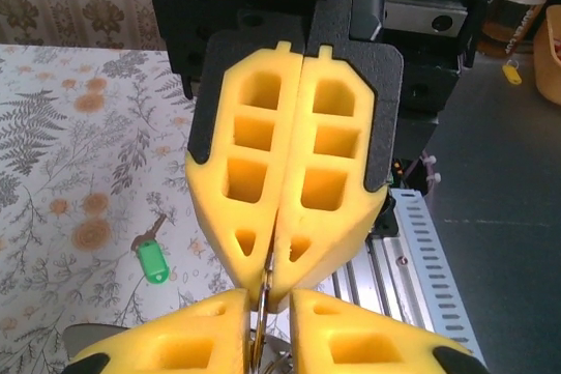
Along the gripper's pointing direction, the green-tagged key at <146, 247> lies ahead of the fingertips by 26.7 cm.
To reach the green-tagged key at <146, 247>, the hand has to go left.
